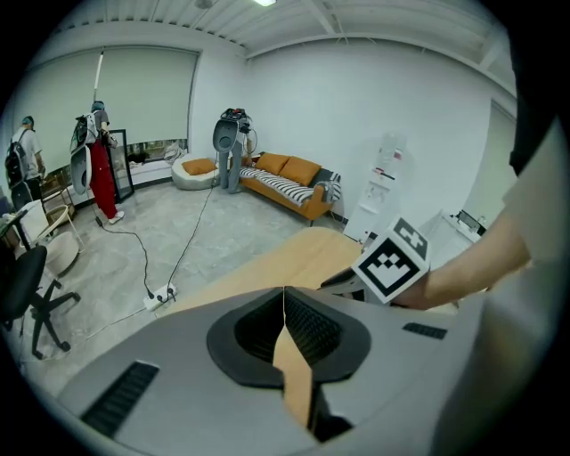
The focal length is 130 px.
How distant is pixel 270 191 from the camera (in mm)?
1686

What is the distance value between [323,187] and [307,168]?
62.0cm

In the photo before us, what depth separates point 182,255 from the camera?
3.032 feet

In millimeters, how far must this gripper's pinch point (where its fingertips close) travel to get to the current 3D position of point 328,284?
186

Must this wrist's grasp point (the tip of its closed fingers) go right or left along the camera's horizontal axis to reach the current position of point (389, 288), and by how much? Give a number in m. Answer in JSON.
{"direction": "right", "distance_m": 0.113}

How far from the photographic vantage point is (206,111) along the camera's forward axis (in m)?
1.848

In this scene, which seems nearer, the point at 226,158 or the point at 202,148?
the point at 226,158

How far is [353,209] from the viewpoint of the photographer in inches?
68.95

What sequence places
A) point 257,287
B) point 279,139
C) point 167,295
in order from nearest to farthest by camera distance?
1. point 257,287
2. point 167,295
3. point 279,139

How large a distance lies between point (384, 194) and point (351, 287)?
1480mm

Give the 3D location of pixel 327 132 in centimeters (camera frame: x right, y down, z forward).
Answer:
(60.6, -126.5, 157.2)

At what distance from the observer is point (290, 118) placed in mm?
1777

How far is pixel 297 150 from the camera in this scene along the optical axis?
1.932m

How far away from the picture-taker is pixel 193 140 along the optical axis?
2.002 metres

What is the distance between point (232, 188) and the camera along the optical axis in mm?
1975

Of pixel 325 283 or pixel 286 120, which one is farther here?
pixel 286 120

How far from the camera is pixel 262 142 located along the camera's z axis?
88.29 inches

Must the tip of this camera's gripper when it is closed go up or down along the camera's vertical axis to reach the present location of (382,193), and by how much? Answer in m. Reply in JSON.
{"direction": "up", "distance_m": 0.384}

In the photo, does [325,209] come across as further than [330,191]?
Yes

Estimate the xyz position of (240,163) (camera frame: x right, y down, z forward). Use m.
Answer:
(-0.636, -0.913, 1.844)

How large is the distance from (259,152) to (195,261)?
2.214 meters

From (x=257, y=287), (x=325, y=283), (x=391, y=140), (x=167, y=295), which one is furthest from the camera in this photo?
(x=391, y=140)

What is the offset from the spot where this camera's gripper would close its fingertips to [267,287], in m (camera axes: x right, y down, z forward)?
(-0.057, 0.148, 0.296)

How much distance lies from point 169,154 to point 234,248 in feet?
7.494

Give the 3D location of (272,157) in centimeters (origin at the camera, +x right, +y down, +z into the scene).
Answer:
(-17.6, -110.5, 205.1)

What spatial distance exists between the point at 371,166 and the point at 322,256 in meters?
1.519

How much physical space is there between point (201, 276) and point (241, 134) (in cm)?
180.1
